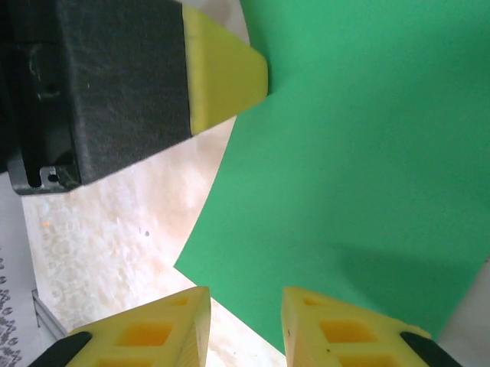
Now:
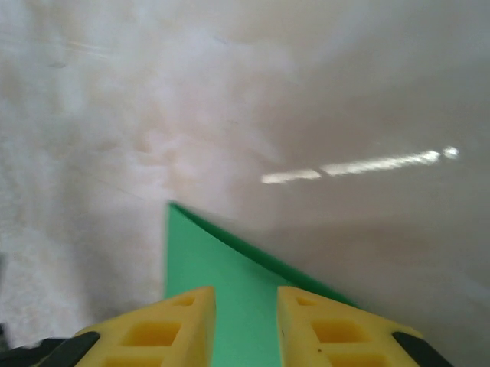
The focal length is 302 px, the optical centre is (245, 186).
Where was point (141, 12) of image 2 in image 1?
out of view
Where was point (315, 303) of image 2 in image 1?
on the gripper
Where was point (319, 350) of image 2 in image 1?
on the gripper
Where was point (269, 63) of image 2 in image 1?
out of view
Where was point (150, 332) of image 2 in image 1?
on the gripper
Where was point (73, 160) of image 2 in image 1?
out of view
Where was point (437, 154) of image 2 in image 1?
out of view
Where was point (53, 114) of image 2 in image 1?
out of view
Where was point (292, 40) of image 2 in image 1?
out of view
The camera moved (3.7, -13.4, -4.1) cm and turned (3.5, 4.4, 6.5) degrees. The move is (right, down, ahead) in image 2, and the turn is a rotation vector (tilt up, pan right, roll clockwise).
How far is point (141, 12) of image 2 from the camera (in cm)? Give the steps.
Match in image 1: out of view, so can't triangulate
Depth by eye ≈ 12.0 cm
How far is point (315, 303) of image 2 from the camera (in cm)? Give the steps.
Match in image 1: it moves with the camera, so can't triangulate
Depth by eye ≈ 7.7 cm
